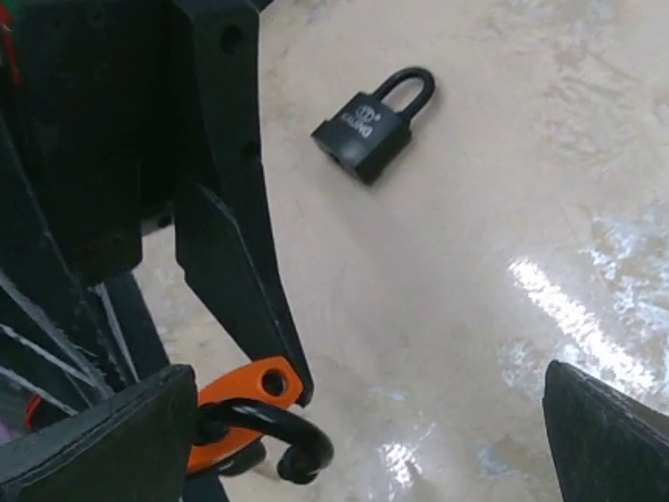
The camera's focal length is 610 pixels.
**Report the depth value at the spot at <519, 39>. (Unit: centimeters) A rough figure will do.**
41 centimeters.

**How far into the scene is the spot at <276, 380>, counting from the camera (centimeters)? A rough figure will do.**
18 centimeters.

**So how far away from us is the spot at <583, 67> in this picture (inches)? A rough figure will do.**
15 inches.

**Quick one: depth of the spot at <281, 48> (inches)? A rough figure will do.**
21 inches.

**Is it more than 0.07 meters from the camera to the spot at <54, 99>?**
Yes.

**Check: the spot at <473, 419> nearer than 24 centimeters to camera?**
No.

